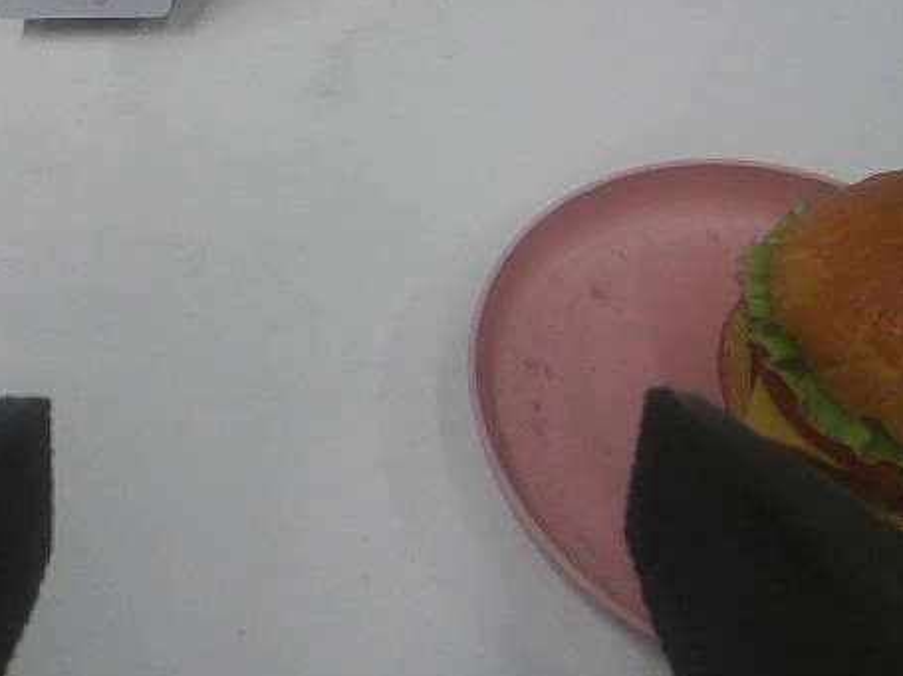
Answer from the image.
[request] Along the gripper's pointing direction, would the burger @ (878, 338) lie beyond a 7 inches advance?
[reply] no
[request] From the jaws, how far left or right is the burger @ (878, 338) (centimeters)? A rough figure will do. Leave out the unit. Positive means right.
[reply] 15
